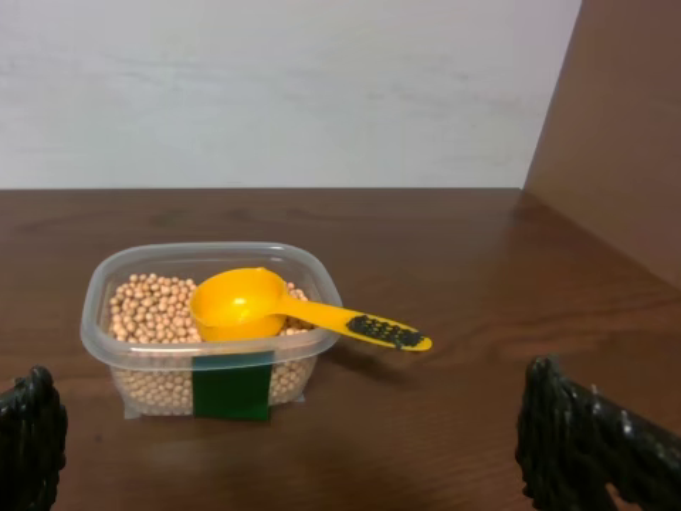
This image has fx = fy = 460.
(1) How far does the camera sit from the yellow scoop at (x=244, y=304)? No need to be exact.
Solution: about 0.30m
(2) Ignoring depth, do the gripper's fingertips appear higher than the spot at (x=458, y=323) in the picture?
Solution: no
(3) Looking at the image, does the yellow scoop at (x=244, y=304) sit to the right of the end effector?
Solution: no
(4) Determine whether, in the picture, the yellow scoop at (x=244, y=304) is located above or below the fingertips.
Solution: above
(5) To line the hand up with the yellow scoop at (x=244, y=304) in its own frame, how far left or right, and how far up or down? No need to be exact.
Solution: 0.03m left, 0.08m down
